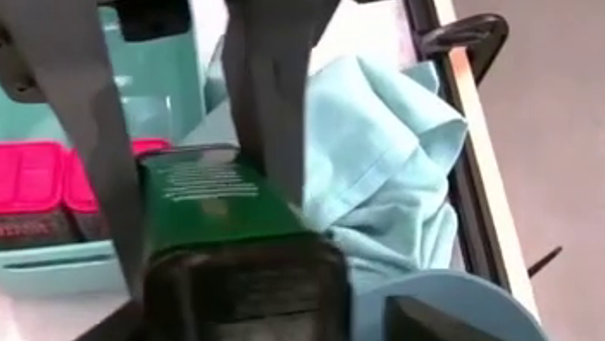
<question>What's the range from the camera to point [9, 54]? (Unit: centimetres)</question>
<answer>roughly 12.5 centimetres</answer>
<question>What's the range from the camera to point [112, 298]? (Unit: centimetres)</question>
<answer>roughly 37.2 centimetres</answer>
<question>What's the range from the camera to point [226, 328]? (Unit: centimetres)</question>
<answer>roughly 7.8 centimetres</answer>
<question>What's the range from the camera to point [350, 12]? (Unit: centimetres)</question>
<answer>roughly 53.7 centimetres</answer>
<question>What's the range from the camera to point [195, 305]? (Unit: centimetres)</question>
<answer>roughly 7.7 centimetres</answer>
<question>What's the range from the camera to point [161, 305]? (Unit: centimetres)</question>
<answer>roughly 7.6 centimetres</answer>
